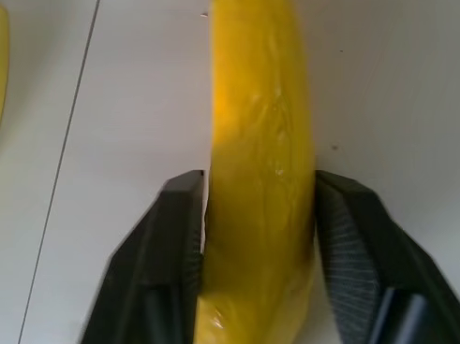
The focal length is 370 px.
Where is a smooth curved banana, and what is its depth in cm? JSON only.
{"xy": [259, 164], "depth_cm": 8.1}
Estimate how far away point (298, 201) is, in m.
0.08
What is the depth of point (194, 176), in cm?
9.3
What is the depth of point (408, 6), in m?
0.09
